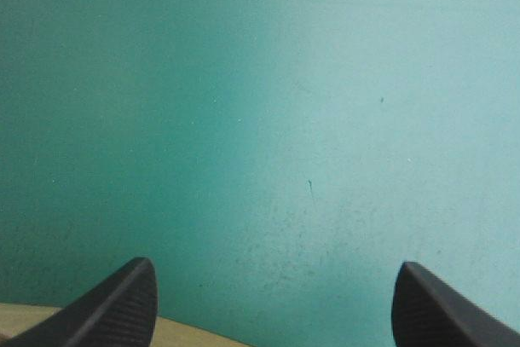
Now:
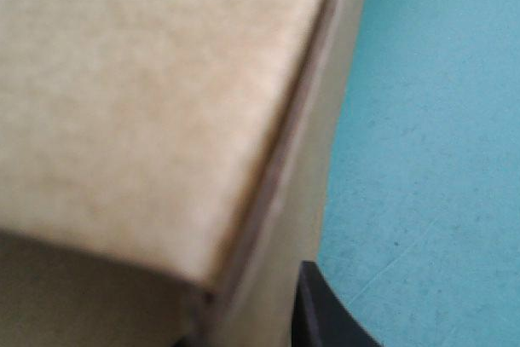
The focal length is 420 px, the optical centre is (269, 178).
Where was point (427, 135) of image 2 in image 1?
[205, 191]
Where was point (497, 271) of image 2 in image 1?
[263, 283]
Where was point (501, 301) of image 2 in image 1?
[268, 303]
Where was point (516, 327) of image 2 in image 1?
[279, 319]
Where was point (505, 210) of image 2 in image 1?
[264, 235]
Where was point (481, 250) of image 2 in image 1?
[252, 271]
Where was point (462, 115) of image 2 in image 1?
[227, 166]
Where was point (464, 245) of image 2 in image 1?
[241, 270]
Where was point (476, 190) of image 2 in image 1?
[243, 226]
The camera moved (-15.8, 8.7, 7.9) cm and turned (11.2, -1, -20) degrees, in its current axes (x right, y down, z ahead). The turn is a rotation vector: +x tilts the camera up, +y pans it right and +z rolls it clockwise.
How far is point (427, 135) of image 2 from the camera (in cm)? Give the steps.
Match in image 1: (205, 191)
Lens distortion: small
Without the rotation = (205, 191) rotated by (-11.2, 1, 20) degrees = (196, 251)
Parallax in x = 196 - 427 = -231 px
Pixels from centre = 196 - 269 = -73 px
Depth = (focal length * move right - pixels from centre * move ahead) / parallax = (420 * (-15.8) - (-73) * 7.9) / (-231) = (-6636 - (-576.7)) / (-231) = -6059.3 / (-231) = 26.2 cm
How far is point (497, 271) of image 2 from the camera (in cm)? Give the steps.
Match in image 1: (263, 283)
Lens distortion: small
Without the rotation = (263, 283) rotated by (-11.2, 1, 20) degrees = (217, 366)
Parallax in x = 217 - 497 = -280 px
Pixels from centre = 217 - 269 = -52 px
Depth = (focal length * move right - pixels from centre * move ahead) / parallax = (420 * (-15.8) - (-52) * 7.9) / (-280) = (-6636 - (-410.8)) / (-280) = -6225.2 / (-280) = 22.2 cm
